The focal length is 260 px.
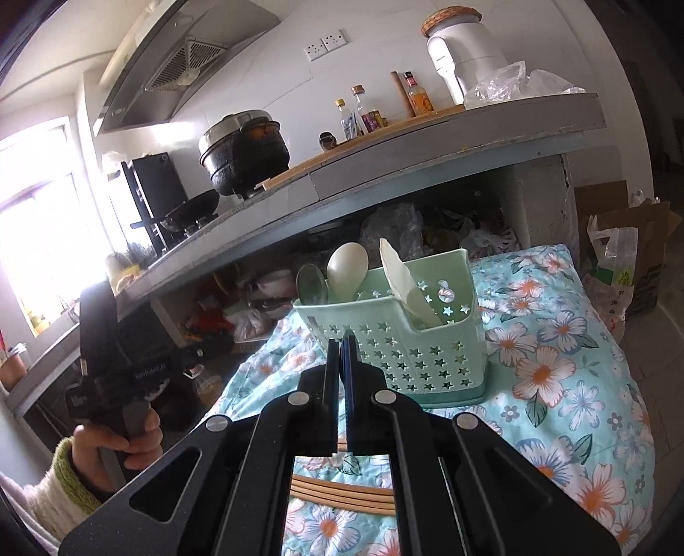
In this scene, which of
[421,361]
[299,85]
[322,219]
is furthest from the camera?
[299,85]

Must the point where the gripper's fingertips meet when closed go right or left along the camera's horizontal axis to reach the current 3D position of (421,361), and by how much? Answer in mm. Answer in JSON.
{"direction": "right", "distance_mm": 73}

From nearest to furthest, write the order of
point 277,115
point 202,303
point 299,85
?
1. point 299,85
2. point 277,115
3. point 202,303

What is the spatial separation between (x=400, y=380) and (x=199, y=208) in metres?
0.983

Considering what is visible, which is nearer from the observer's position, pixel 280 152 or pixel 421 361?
pixel 421 361

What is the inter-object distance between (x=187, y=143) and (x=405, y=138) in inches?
52.38

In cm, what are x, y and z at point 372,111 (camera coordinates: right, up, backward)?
(10.7, 55.2, -71.6)

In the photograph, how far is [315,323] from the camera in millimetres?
268

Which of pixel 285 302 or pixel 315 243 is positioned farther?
pixel 315 243

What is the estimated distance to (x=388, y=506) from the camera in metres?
0.164

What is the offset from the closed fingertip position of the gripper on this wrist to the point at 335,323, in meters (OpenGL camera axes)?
(-0.004, -0.002, -0.119)

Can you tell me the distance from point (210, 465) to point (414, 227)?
66.6 centimetres

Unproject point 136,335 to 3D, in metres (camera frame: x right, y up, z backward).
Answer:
(-1.178, -0.306, -1.178)

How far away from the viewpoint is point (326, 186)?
1.532ft

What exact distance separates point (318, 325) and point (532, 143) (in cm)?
48.4

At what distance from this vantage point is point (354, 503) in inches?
7.02

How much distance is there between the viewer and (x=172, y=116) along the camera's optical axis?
107.8 centimetres

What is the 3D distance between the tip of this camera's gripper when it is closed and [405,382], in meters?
0.147

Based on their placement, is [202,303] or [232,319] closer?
[232,319]

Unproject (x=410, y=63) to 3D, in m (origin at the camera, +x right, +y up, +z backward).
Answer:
(0.263, 0.802, -0.690)

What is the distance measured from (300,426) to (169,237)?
4.555 feet

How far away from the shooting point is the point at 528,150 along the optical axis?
1.130 feet

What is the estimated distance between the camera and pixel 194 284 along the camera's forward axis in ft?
3.826

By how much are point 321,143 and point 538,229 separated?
0.454 metres

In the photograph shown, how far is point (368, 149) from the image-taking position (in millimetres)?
411

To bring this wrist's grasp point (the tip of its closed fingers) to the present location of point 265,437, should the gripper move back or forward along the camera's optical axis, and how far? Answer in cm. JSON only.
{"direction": "back", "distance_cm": 6.9}

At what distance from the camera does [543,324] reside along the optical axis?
239 mm
